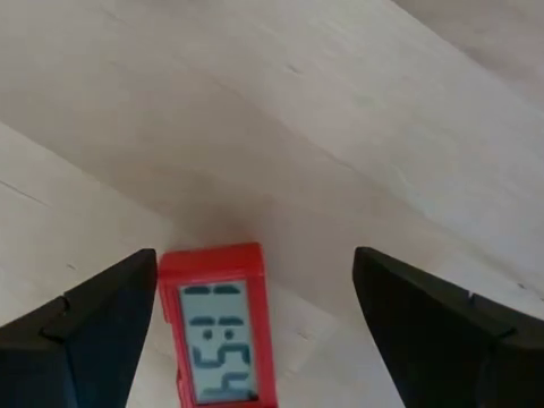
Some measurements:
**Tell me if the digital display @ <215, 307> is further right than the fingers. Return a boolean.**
False

